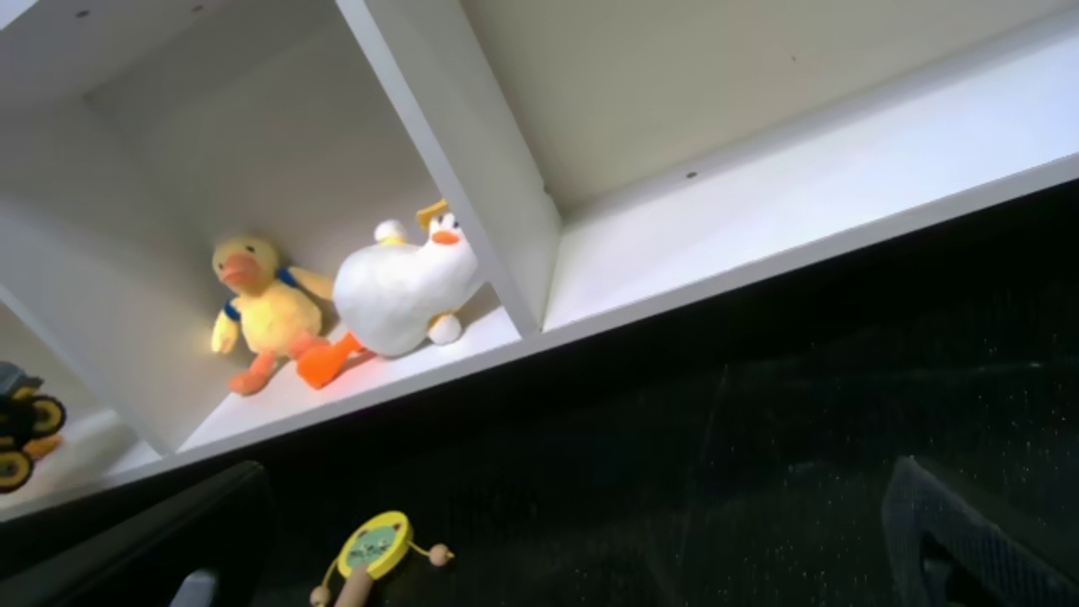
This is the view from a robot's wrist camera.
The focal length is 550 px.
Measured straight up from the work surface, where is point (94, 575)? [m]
~0.208 m.
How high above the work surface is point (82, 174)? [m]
~0.289 m.
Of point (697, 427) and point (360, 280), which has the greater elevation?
Point (360, 280).
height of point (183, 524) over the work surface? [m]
~0.202 m.
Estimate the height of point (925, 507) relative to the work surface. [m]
~0.156 m.
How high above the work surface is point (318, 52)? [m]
~0.287 m.
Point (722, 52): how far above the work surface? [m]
~0.157 m.
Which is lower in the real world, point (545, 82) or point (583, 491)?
Point (583, 491).
